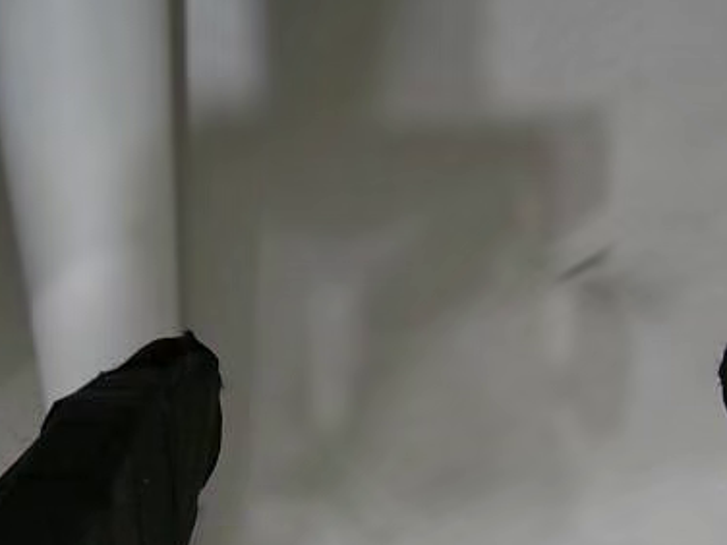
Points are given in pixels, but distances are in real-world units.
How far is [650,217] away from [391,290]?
6.7 cm

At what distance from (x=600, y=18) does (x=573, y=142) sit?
2.9 cm

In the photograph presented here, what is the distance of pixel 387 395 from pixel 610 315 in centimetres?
6.4

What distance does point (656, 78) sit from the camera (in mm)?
176

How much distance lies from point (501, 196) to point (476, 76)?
0.100 feet

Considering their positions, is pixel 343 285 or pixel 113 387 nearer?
pixel 113 387

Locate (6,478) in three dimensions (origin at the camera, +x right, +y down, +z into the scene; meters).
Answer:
(-0.032, 0.019, 0.073)

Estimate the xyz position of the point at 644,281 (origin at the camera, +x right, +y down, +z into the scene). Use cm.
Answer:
(7.3, 0.2, 20.1)

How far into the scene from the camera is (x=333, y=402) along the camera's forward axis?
8.50 inches

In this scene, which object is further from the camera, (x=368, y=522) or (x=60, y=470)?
(x=368, y=522)

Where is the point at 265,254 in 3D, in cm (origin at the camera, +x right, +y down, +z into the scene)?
(-2.3, -0.4, 18.6)

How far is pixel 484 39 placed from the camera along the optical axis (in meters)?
0.173

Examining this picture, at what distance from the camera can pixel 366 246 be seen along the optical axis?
19.2 centimetres

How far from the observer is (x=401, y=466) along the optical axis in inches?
9.12

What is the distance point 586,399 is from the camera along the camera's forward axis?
22.0 cm

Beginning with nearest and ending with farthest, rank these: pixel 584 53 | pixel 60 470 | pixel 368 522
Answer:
pixel 60 470, pixel 584 53, pixel 368 522

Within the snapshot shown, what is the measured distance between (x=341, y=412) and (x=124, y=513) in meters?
0.147

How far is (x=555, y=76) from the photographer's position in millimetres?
178

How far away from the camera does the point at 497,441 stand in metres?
0.228

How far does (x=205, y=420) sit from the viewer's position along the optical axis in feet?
0.336

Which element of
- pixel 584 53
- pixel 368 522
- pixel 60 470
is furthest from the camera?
pixel 368 522
